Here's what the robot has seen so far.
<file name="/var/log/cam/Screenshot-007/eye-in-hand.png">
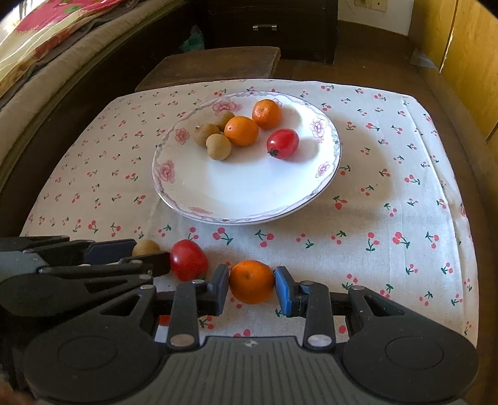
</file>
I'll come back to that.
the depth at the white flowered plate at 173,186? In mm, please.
roughly 216 millimeters
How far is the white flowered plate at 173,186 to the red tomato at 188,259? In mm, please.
roughly 80 millimeters
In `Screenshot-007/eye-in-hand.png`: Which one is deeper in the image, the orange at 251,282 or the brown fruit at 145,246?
the brown fruit
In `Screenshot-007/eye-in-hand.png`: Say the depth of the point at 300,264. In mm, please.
roughly 182 millimeters
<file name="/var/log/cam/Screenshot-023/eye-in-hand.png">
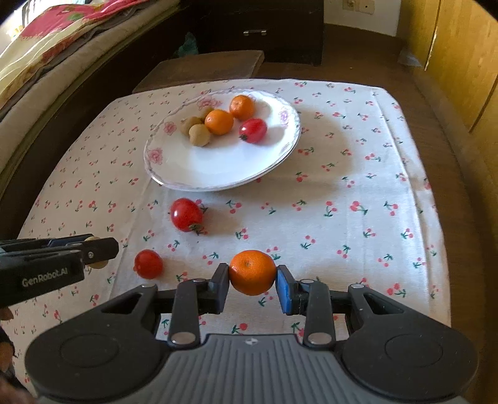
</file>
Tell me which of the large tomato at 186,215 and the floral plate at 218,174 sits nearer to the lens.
the large tomato
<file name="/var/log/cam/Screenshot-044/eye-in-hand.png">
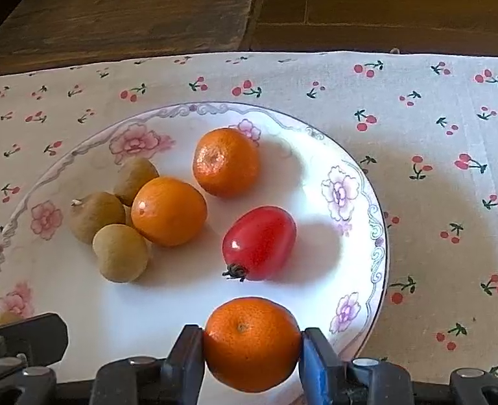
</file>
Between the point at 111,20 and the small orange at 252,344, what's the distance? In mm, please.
roughly 361 millimeters
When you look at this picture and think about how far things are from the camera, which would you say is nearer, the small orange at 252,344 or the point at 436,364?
the small orange at 252,344
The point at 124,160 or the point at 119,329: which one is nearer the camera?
the point at 119,329
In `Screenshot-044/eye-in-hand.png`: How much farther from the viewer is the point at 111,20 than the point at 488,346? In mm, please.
roughly 217 millimeters
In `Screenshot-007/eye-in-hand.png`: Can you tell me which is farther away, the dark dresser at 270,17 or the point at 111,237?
the dark dresser at 270,17
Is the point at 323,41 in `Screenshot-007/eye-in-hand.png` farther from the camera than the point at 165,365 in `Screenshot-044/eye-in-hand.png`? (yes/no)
yes
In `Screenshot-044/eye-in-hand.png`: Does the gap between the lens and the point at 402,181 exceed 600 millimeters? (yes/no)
no
